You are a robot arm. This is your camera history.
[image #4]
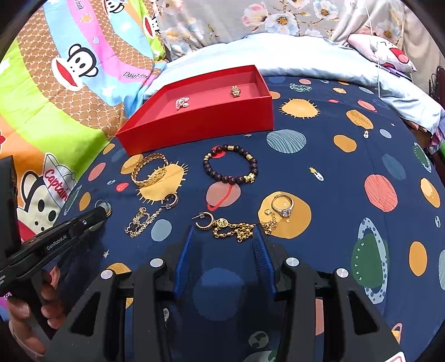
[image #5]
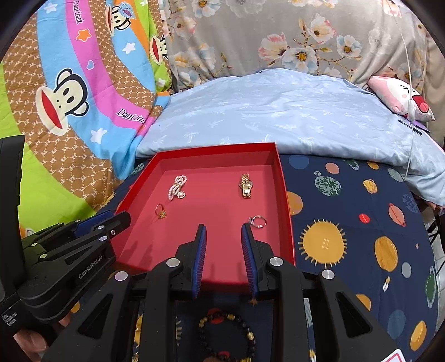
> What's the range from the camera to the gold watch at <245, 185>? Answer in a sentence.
The z-distance from the camera to the gold watch at <245, 185> is 10.9 in.
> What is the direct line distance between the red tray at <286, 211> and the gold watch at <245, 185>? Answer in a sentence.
Going straight from the red tray at <286, 211> to the gold watch at <245, 185> covers 3.9 in.
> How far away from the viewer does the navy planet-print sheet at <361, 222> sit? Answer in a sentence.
The distance between the lens and the navy planet-print sheet at <361, 222> is 7.6 in.
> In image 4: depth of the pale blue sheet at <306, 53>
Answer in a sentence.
The estimated depth of the pale blue sheet at <306, 53> from the camera is 19.0 in.
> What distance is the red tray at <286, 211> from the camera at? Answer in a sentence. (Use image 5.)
From the lens, the red tray at <286, 211> is about 7.5 in away.
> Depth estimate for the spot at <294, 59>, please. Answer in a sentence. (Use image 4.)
From where the picture was taken, the spot at <294, 59> is about 15.7 in away.
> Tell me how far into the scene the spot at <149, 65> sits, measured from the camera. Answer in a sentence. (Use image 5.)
The distance from the camera to the spot at <149, 65> is 23.2 in.
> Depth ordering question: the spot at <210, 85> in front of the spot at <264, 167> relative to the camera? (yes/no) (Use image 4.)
No
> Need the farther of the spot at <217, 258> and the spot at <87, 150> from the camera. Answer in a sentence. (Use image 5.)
As for the spot at <217, 258> and the spot at <87, 150>, the farther away is the spot at <87, 150>.
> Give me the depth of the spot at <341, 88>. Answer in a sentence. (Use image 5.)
The estimated depth of the spot at <341, 88> from the camera is 26.5 in.
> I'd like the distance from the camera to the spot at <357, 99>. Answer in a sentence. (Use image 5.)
The camera is separated from the spot at <357, 99> by 22.2 in.
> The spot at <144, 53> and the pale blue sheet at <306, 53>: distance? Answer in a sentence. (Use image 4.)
The spot at <144, 53> and the pale blue sheet at <306, 53> are 28.5 in apart.
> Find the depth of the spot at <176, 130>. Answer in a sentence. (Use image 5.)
The depth at the spot at <176, 130> is 17.4 in.
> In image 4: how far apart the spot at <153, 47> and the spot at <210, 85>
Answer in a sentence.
The spot at <153, 47> and the spot at <210, 85> sit about 29.3 in from each other.
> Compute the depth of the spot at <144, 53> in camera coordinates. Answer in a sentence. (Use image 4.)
The distance between the camera and the spot at <144, 53> comes out to 22.3 in.
